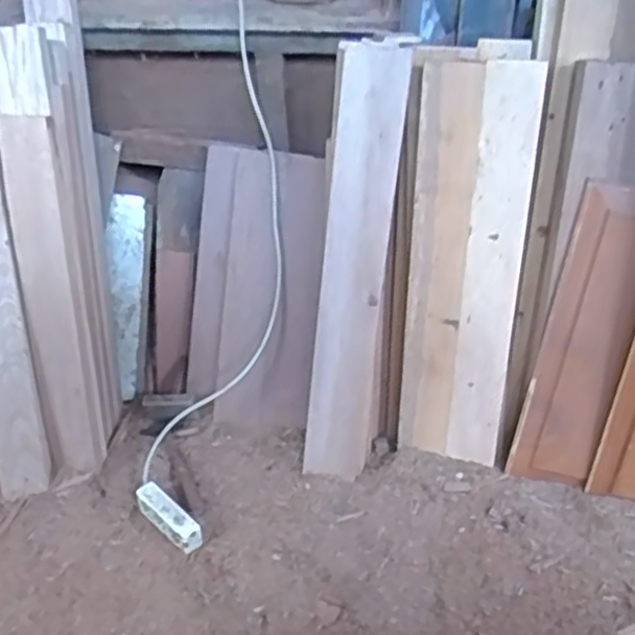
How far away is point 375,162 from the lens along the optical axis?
3.933ft

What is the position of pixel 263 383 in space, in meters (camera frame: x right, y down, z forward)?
(-0.109, 0.137, 1.505)

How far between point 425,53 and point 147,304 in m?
0.800

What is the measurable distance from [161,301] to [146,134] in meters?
0.344

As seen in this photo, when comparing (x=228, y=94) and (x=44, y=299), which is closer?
(x=44, y=299)

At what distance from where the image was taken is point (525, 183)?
1.263 m

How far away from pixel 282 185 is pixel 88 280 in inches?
16.10

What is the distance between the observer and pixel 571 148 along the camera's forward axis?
1.196 metres

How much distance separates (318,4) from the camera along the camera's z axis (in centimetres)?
132.3

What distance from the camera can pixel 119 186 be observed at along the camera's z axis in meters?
1.590

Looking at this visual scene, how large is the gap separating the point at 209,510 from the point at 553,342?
72.1 cm

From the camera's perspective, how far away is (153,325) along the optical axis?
164.7 centimetres

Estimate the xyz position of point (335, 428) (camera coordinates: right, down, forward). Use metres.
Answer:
(0.036, 0.216, 1.415)

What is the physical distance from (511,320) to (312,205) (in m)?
0.431

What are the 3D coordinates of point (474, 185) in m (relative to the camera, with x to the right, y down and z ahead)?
(0.260, -0.216, 1.235)

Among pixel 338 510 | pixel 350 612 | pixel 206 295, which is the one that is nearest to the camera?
pixel 350 612

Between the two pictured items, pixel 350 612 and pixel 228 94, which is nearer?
pixel 350 612

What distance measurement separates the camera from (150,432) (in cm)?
157.3

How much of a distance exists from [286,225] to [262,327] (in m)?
0.212

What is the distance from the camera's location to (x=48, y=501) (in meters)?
1.389

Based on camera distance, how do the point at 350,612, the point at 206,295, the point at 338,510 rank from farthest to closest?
1. the point at 206,295
2. the point at 338,510
3. the point at 350,612

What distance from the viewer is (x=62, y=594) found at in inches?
49.58

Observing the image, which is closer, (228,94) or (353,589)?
(353,589)
